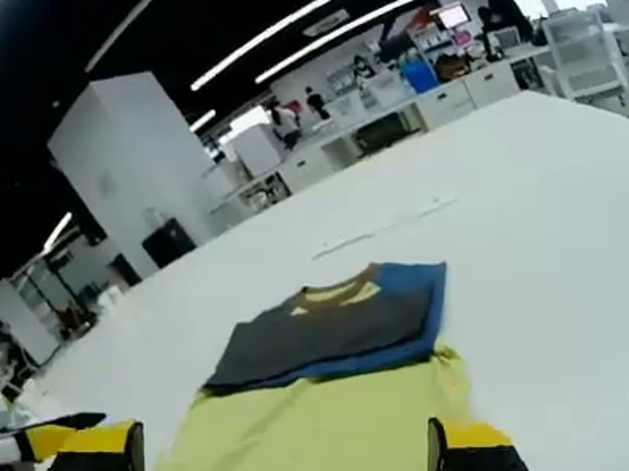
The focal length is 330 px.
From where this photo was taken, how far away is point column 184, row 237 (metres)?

roughly 2.921 metres

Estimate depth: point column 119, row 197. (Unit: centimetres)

roughly 293.5 centimetres

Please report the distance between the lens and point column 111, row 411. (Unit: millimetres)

roughly 508 millimetres

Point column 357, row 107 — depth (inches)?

roughly 93.0 inches

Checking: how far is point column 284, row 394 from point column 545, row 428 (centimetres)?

roughly 26.8 centimetres

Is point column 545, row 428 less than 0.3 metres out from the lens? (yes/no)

yes

